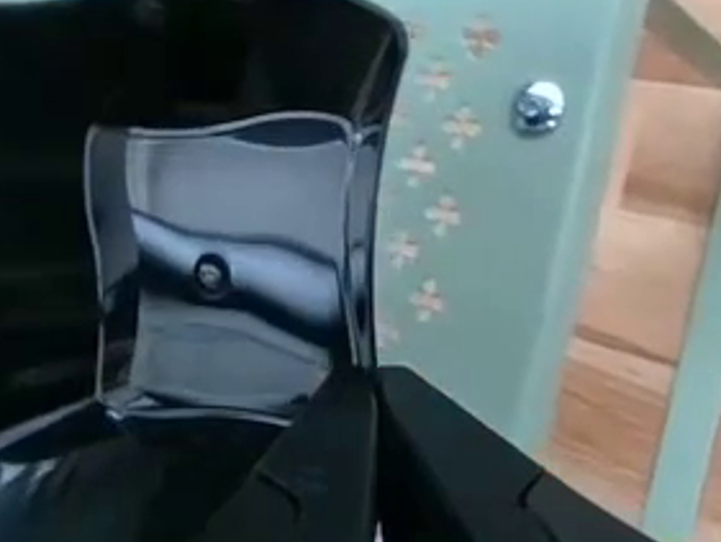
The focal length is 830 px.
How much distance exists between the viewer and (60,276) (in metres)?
0.151

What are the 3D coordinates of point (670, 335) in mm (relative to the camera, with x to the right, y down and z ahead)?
(100, 21, 278)

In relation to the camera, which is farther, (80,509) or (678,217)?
(678,217)

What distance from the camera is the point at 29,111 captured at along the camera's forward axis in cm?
14.4

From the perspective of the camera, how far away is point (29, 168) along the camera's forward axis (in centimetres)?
14.7

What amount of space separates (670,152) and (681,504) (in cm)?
11.4

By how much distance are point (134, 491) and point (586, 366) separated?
0.197 metres

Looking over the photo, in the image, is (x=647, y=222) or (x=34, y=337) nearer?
(x=34, y=337)

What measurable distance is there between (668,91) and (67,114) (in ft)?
0.673

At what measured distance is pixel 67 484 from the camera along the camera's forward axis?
0.451 feet

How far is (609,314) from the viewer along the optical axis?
290 mm

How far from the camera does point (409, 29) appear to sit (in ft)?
0.514

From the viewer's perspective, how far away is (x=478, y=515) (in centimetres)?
6.7

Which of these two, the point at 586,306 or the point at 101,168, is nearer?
the point at 101,168

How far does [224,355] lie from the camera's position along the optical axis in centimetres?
14.3

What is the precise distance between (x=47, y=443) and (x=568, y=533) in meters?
0.108

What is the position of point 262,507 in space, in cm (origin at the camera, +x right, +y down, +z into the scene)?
(-0.8, 1.9, 6.8)
